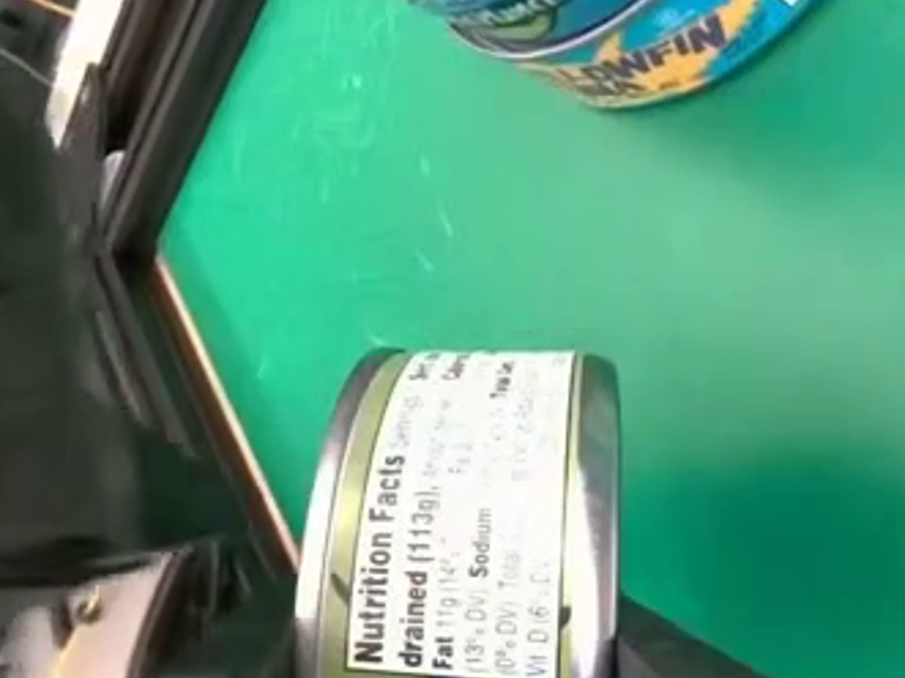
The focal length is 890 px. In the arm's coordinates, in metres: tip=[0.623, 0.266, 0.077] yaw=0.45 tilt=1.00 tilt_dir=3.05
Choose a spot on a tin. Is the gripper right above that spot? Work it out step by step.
Tin: at (455, 649)
Going straight down, the gripper lands at: (783, 595)
Error right in the image ~ 0.017 m (measured parallel to the ground, though from here the point appears left of the landing spot)
Error up in the image ~ -0.002 m
Image right, in the arm's axes = (cos(yaw), sin(yaw)) = (cos(0.45), sin(0.45)) = (0.900, 0.435)
Image up, in the arm's axes = (-sin(yaw), cos(yaw)) = (-0.435, 0.900)
Move = error right * image right + error up * image up = 0.017 * (0.900, 0.435) + (-0.002) * (-0.435, 0.900) = (0.016, 0.006) m
New position = tip + move = (0.623, 0.266) + (0.016, 0.006) = (0.639, 0.272) m
Distance to move = sqrt(0.016**2 + 0.006**2) = 0.017 m
Lined up (within 0.02 m)? 0.017 < 0.02, so yes
